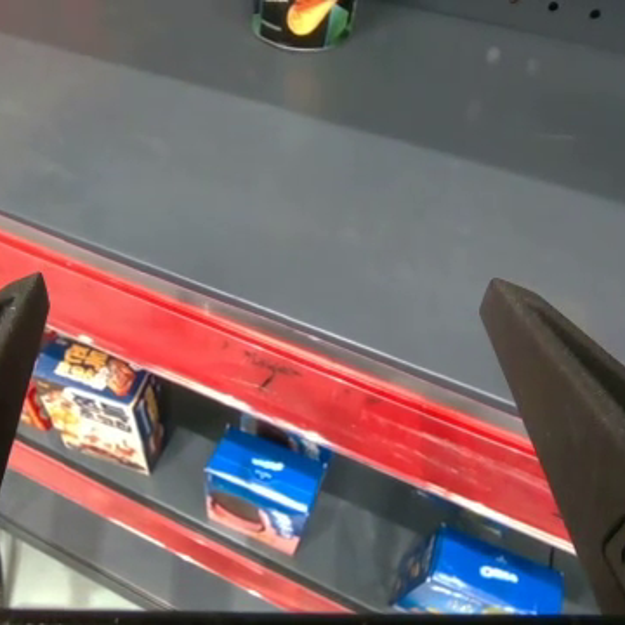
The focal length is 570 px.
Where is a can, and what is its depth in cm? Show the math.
Position in the image: (313, 26)
Edges: (254, 25), (351, 25)
Span in pixels = 351 - 254 = 97 px
Physical span ≈ 6.2 cm
Distance = focal length × physical span / span in pixels = 570 × 6.2 / 97 = 36.4 cm
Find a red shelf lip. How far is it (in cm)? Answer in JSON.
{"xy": [417, 440], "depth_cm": 22.8}
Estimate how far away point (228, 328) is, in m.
0.24
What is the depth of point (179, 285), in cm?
25.4
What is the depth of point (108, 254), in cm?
26.4
